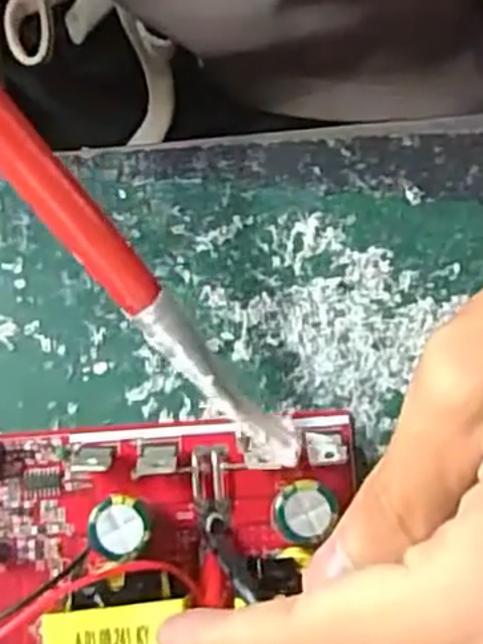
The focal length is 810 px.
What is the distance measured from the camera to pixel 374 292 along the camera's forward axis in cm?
24.0

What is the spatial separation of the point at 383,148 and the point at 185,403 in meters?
0.10

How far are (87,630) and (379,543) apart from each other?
0.250ft

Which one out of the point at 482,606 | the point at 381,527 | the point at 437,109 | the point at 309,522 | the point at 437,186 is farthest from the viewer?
the point at 437,109

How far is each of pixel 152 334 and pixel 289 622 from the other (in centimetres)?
7.1

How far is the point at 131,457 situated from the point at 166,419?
0.01m

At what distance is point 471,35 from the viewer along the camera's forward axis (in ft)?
1.38

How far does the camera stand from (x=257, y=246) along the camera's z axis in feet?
0.81

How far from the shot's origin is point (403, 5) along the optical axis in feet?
1.40

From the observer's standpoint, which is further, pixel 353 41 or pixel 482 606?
pixel 353 41

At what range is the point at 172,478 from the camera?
0.741ft

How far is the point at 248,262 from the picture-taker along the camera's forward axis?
24.5cm

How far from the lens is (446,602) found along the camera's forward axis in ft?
0.42

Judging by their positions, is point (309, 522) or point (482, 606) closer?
point (482, 606)

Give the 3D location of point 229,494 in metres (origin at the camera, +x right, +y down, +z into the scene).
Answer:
(-0.003, 0.048, 0.225)

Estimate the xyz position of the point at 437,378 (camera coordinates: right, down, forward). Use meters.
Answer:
(0.035, 0.010, 0.145)

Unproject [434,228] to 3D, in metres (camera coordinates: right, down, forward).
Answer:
(0.059, -0.028, 0.245)

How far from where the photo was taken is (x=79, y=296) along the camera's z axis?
0.801 ft

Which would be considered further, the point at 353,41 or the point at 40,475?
the point at 353,41

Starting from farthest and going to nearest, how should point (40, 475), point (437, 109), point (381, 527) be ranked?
point (437, 109) → point (40, 475) → point (381, 527)

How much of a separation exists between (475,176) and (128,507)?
144 millimetres

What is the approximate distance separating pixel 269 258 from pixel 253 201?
0.063 feet

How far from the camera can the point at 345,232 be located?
245 mm
